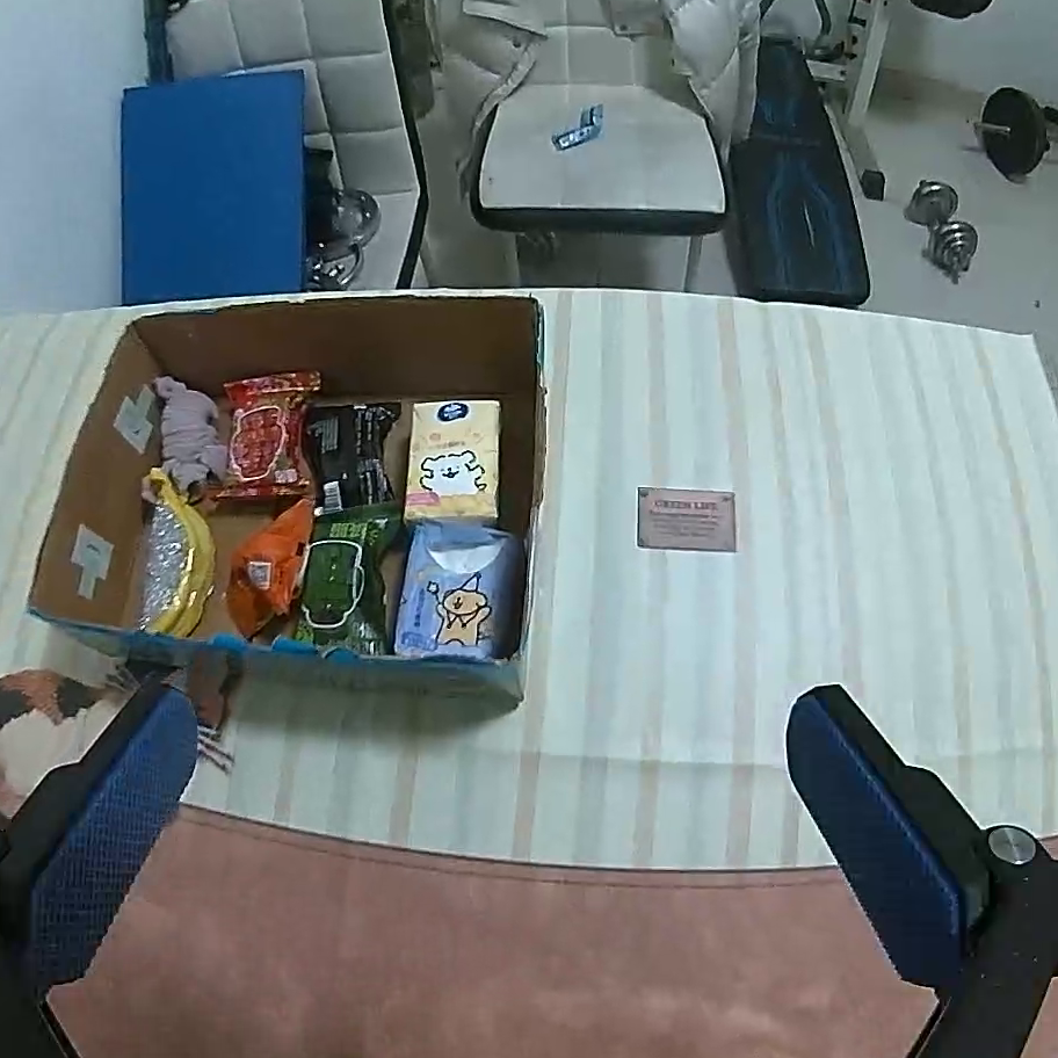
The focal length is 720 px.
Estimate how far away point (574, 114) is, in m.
1.199
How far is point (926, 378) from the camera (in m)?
0.548
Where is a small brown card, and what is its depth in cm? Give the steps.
Location: (686, 520)
Edges: (638, 518), (735, 522)
Size in the image = sqrt((735 - 638)**2 + (522 - 518)**2) = 97 px
Actual size ~ 7.3 cm
Distance from the camera = focal length * actual size / size in the image = 720 * 7.3 / 97 = 54.2 cm
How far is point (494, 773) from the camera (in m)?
0.448
